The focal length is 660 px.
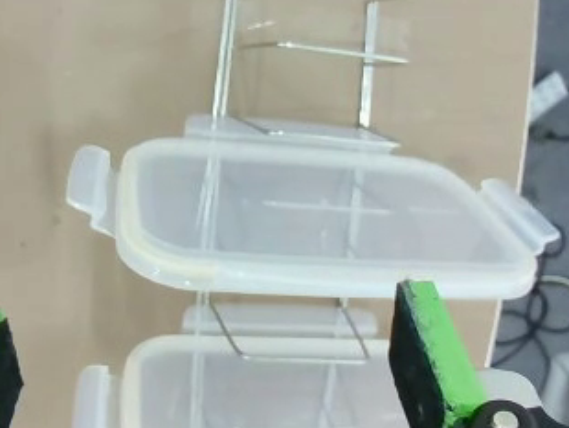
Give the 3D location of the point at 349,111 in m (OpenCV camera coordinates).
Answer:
(0.040, -0.062, 0.404)

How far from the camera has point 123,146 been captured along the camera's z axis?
37.9 centimetres

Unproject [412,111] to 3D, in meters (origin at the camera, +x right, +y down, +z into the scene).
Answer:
(0.081, -0.063, 0.413)

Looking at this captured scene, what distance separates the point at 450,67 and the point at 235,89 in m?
0.139

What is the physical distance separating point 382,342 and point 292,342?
0.061 m

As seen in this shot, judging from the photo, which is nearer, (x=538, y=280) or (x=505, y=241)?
(x=505, y=241)

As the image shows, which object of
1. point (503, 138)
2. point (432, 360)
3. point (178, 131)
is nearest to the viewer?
point (432, 360)

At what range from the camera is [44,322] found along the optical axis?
1.291 feet

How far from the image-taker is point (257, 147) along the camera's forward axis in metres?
0.359

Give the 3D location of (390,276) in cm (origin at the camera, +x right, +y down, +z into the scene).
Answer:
(4.0, 2.4, 25.3)

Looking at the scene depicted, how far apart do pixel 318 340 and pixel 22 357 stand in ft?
0.621

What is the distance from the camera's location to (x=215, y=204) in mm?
288

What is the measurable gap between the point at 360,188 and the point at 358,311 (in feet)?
0.406

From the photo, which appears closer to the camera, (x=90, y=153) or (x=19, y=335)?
(x=90, y=153)

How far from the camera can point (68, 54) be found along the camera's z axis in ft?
1.180

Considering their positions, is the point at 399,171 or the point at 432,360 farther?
the point at 399,171

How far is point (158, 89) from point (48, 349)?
17.7 centimetres

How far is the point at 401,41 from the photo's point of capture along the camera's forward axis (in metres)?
0.401

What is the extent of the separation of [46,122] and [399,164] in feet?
0.662

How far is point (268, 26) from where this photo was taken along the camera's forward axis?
0.382 meters

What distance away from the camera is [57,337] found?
0.397 m

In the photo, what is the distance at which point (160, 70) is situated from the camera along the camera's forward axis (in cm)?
37.4

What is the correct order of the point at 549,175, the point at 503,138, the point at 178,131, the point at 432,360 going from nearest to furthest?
the point at 432,360 → the point at 178,131 → the point at 503,138 → the point at 549,175
